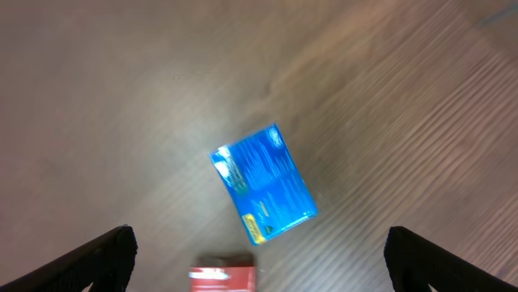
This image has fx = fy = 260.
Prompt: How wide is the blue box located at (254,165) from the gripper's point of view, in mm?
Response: I'd put it at 78 mm.

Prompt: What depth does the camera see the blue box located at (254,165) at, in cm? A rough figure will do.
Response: Close to 29 cm.

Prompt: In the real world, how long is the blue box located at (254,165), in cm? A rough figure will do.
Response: Around 11 cm, longest side.

